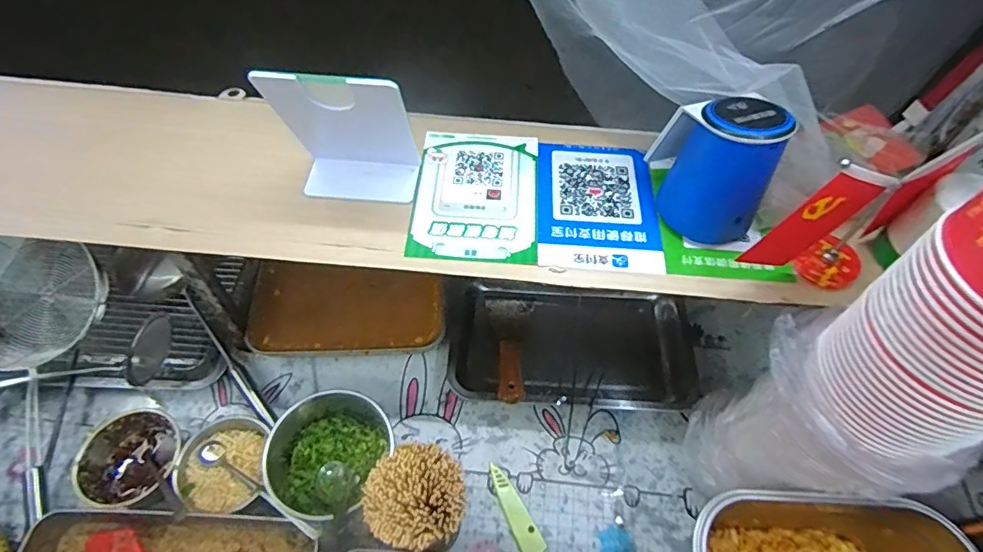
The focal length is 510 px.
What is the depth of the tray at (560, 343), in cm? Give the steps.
Edge pixels: (451, 346), (696, 366)
True size across the line of sight ≈ 33.2 cm
Apparent size = √((696 − 451)² + (366 − 346)²) = 246 px
Depth = focal length × true size ÷ apparent size = 510 × 33.2 ÷ 246 = 68.8 cm
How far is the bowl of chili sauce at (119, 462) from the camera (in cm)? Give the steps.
Edge pixels: (76, 454), (178, 454)
True size across the line of sight ≈ 11.7 cm
Apparent size = 178 − 76 = 102 px
Depth = focal length × true size ÷ apparent size = 510 × 11.7 ÷ 102 = 58.5 cm
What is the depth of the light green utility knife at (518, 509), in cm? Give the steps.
Edge pixels: (493, 462), (535, 551)
True size across the line of sight ≈ 11.4 cm
Apparent size = √((535 − 493)² + (551 − 462)²) = 98 px
Depth = focal length × true size ÷ apparent size = 510 × 11.4 ÷ 98 = 59.3 cm
